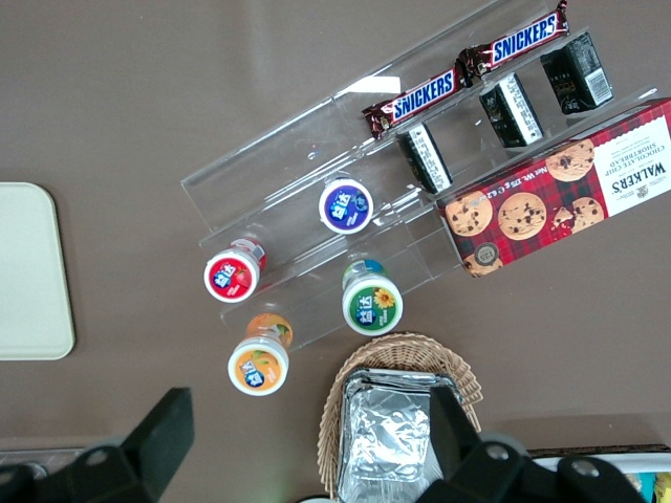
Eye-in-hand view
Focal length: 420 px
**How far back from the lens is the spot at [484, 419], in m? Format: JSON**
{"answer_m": 0.662}

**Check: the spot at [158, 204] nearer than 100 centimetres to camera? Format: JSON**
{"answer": true}

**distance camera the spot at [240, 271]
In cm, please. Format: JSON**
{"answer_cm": 41.5}

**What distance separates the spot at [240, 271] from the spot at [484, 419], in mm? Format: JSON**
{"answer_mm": 479}

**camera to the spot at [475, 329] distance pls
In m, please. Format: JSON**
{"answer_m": 0.617}

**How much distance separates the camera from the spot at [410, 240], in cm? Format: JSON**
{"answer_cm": 56.5}

